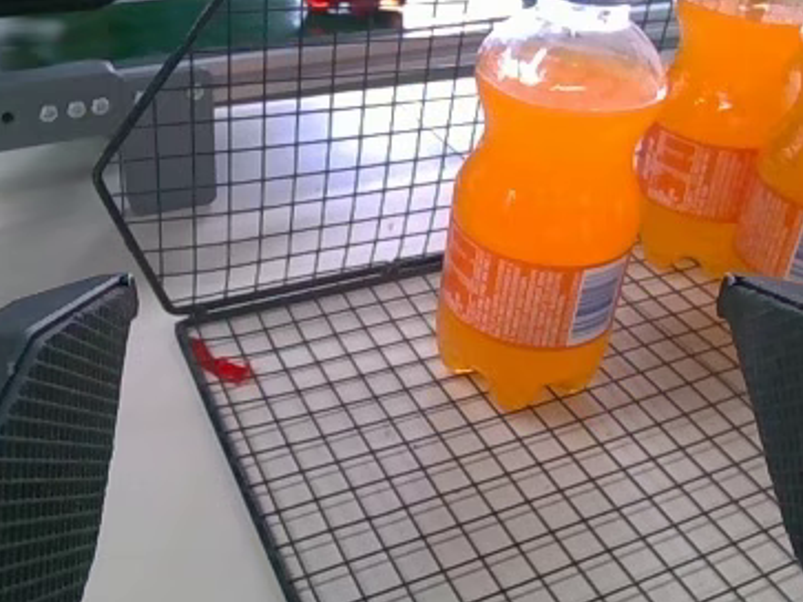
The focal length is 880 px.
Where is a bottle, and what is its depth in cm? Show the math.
Location: (569, 76)
Opposite edges: (474, 151), (635, 180)
Apparent size = √((635 - 474)² + (180 - 151)²) = 164 px
True size ≈ 5.0 cm
Distance = focal length · true size / apparent size = 880 · 5.0 / 164 = 26.8 cm
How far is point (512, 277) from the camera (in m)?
0.277
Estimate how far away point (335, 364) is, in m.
0.327
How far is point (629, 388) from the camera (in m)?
0.322
